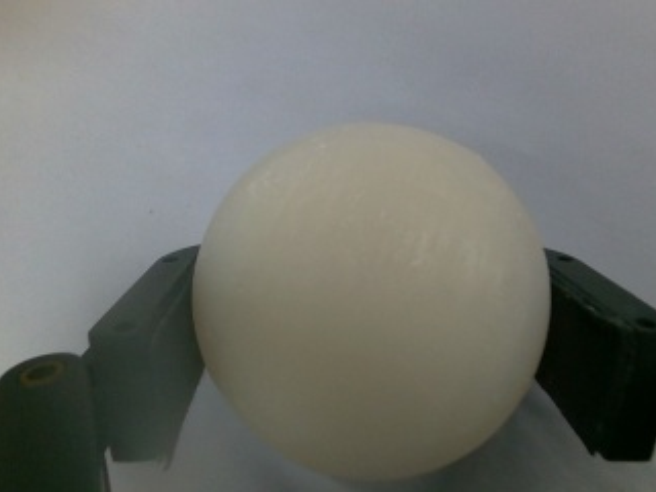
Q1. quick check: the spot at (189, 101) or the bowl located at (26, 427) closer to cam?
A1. Bowl not visible

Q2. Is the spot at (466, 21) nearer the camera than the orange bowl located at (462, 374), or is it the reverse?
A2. Not visible

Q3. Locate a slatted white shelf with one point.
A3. Not in frame

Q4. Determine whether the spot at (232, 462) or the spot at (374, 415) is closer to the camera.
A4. spot at (374, 415)

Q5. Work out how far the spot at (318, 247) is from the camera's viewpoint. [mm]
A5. 66

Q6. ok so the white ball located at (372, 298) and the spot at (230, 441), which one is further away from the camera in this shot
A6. spot at (230, 441)

